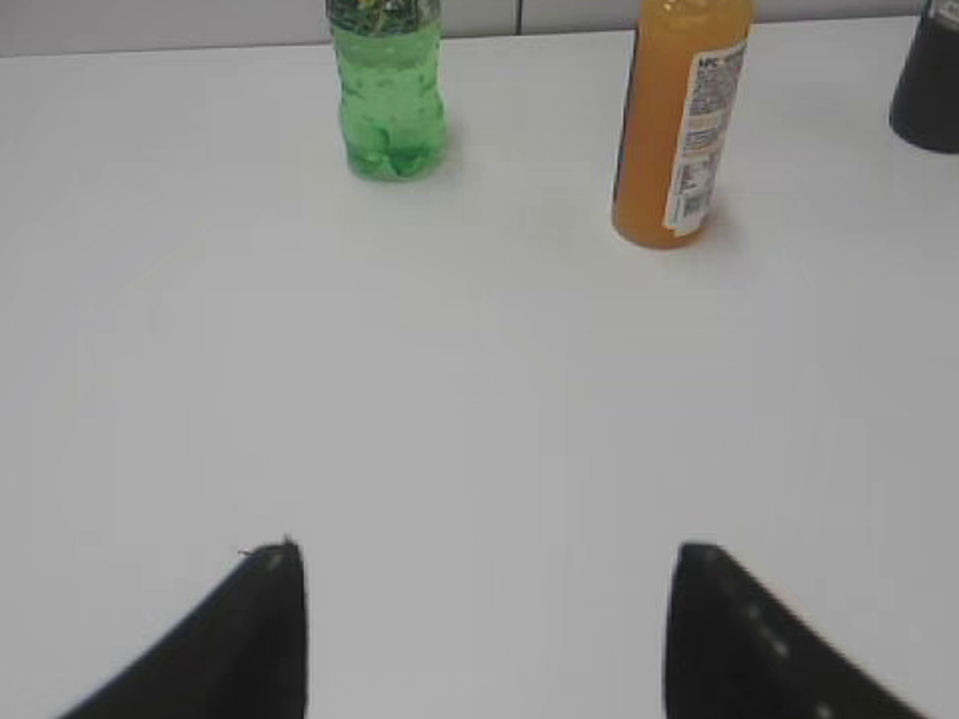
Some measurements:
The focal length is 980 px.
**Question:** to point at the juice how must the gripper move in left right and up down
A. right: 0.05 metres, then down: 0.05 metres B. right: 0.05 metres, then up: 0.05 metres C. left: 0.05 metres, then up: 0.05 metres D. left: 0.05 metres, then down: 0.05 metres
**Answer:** C

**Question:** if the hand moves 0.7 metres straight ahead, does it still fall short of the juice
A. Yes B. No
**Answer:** B

